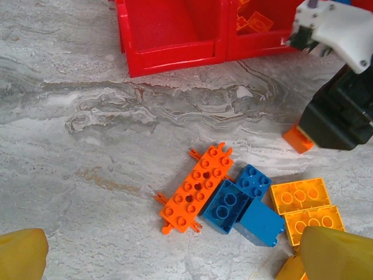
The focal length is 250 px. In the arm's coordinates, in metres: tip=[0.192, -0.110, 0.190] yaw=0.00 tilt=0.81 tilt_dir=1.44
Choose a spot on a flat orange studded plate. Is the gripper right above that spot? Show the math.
Flat orange studded plate: at (197, 188)
Going straight down, the gripper lands at: (149, 241)
Gap right in the picture: about 0.049 m
Gap up in the picture: about 0.054 m
Picture right, in the arm's axes = (cos(yaw), sin(yaw)) = (cos(0.00), sin(0.00)) = (1.000, 0.000)
Picture up, in the arm's axes = (-sin(yaw), cos(yaw)) = (0.000, 1.000)
Move = gap right * picture right + gap up * picture up = 0.049 * (1.000, 0.000) + 0.054 * (0.000, 1.000) = (0.049, 0.054) m
Target = tip + move = (0.192, -0.110) + (0.049, 0.054) = (0.241, -0.056) m
Length of the move = sqrt(0.049^2 + 0.054^2) = 0.073 m
Lined up (within 0.02 m)? 0.073 >= 0.02, so no
